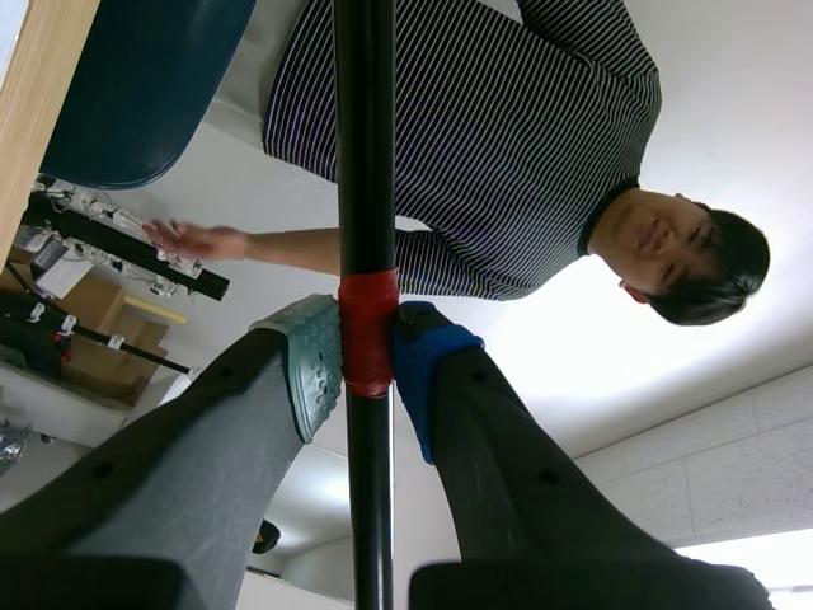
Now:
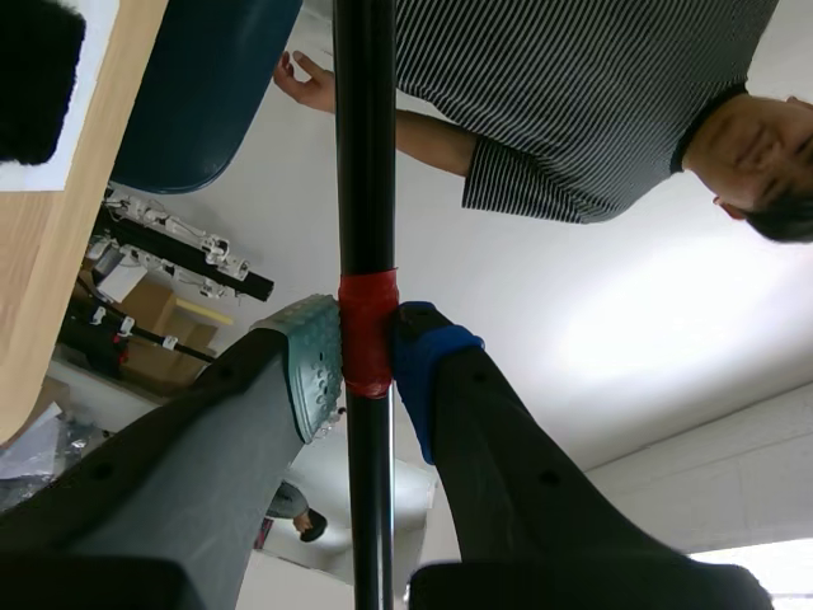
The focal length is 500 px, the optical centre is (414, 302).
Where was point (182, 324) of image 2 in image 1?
[130, 323]
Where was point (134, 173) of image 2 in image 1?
[72, 167]
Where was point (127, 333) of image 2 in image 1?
[69, 332]
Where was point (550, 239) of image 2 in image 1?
hidden
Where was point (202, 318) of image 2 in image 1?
[153, 316]
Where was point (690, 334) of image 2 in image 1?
[644, 340]
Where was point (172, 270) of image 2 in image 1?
[119, 265]
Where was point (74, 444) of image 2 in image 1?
[7, 449]
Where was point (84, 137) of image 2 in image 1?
[7, 125]
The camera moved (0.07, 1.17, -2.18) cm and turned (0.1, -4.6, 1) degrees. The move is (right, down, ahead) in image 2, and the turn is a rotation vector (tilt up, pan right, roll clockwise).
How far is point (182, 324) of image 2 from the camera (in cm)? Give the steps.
In image 1: (130, 323)
Lens distortion: small
Corrected for the turn = (130, 323) rotated by (-0.1, 4.6, -1) degrees = (181, 327)
Parallax in y = 327 - 324 = 3 px, too small to triangulate
Depth by eye: about 235.1 cm
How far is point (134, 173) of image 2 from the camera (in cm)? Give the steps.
In image 1: (72, 167)
Lens distortion: small
Corrected for the turn = (72, 167) rotated by (-0.1, 4.6, -1) degrees = (126, 180)
Parallax in x = 126 - 134 = -8 px, too small to triangulate
Depth by eye: about 50.8 cm
